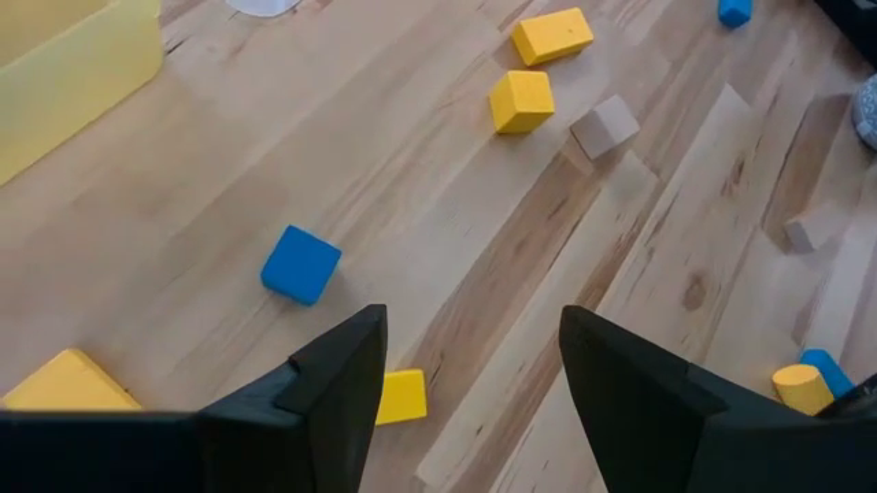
(1) Trading the positions of the small blue cube near x=303, y=260 and the blue block near x=814, y=356, which of them, the small blue cube near x=303, y=260 or the blue block near x=814, y=356, moves to the right?
Solution: The small blue cube.
(2) Suppose someone insists the blue block near x=814, y=356 is not farther from the camera than the small blue cube near x=303, y=260. Are they right or wrong?
Solution: Wrong.
(3) If a visual-servo error is the small blue cube near x=303, y=260's pixel position minus the blue block near x=814, y=356's, does the x part of that error point left or right?
Solution: Left.
(4) To touch the blue block near x=814, y=356, would the camera have to travel farther than the small blue cube near x=303, y=260 is from it?
Solution: Yes.
